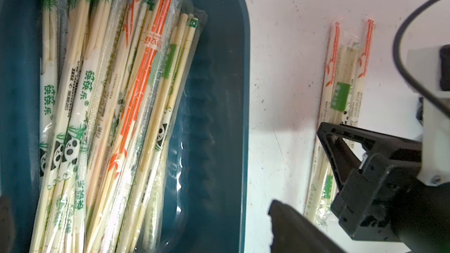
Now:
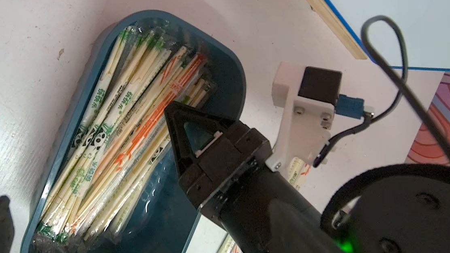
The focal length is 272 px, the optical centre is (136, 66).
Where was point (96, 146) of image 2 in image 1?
[70, 160]
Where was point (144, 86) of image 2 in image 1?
[106, 55]
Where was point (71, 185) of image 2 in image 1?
[55, 223]
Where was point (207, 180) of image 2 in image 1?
moved
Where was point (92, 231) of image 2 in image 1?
out of view
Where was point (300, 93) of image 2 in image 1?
moved
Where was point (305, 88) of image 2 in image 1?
moved
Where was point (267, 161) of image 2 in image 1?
moved
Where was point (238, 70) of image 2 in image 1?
out of view
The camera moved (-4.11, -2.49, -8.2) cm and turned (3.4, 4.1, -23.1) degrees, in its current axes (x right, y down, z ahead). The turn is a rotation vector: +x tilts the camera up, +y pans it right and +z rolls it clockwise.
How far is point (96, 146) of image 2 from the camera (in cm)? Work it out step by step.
Match in image 1: (70, 160)
Lens distortion: small, but non-square pixels can throw off triangulation
Estimated depth ≈ 25.9 cm
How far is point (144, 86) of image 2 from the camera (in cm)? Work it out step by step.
Match in image 1: (106, 55)
Lens distortion: small
With the camera's turn undone = (106, 55) rotated by (-3.4, -4.1, 23.1) degrees = (90, 56)
Parallax in x = 90 - 144 = -54 px
Pixels from centre = 90 - 136 = -46 px
Depth = (focal length × move right - pixels from centre × move ahead) / parallax = (272 × (-4.11) - (-46) × (-8.2)) / (-54) = (-1117.92 - 377.2) / (-54) = -1495.12 / (-54) = 27.7 cm
